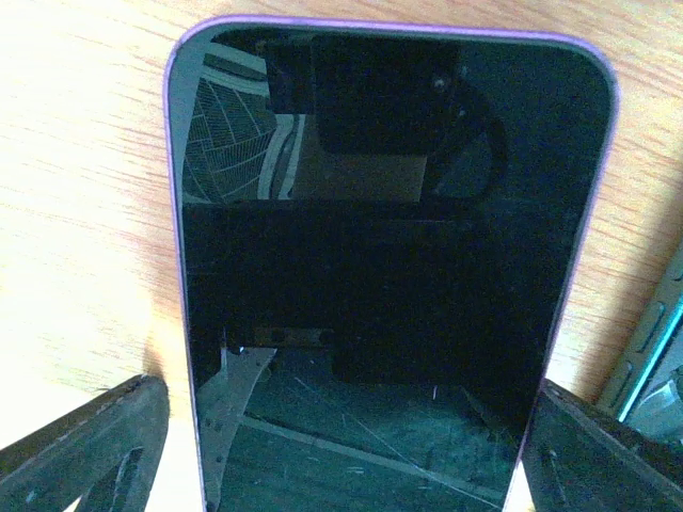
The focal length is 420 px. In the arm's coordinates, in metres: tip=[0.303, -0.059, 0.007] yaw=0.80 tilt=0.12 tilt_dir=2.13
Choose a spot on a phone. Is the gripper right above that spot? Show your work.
Phone: at (385, 181)
Going straight down, the gripper lands at: (340, 400)
Gap right in the image ≈ 0.007 m
Gap up in the image ≈ 0.052 m
Image right, in the arm's axes = (cos(yaw), sin(yaw)) = (cos(0.80), sin(0.80)) = (0.697, 0.717)
Image up, in the arm's axes = (-sin(yaw), cos(yaw)) = (-0.717, 0.697)
Move = gap right * image right + gap up * image up = 0.007 * (0.697, 0.717) + 0.052 * (-0.717, 0.697) = (-0.032, 0.041) m
Target = tip + move = (0.303, -0.059) + (-0.032, 0.041) = (0.271, -0.018) m
Distance to move = sqrt((-0.032)^2 + 0.041^2) = 0.052 m
Lined up (within 0.02 m)? 0.052 >= 0.02, so no
